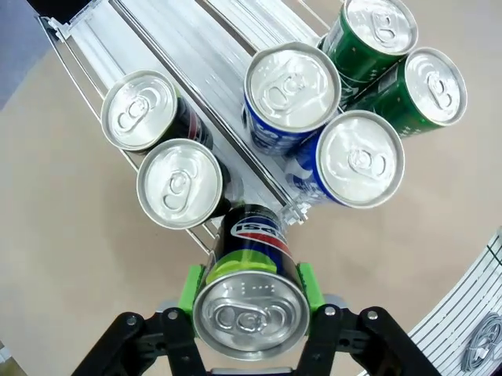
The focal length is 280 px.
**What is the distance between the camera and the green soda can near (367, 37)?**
5.6 inches.

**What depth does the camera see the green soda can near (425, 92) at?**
5.5 inches.

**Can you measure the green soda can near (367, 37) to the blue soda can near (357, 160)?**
3.0 inches.

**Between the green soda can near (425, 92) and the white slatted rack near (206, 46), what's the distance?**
8.8 inches.

